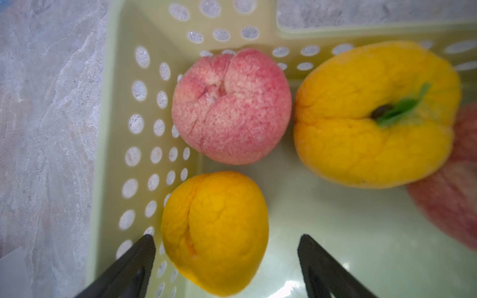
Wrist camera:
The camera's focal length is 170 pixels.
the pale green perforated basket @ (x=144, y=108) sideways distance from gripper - Left 44 mm.
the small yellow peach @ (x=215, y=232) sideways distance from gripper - Left 7 mm.
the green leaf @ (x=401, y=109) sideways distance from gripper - Right 66 mm.
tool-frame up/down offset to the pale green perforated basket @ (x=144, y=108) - Up 66 mm.
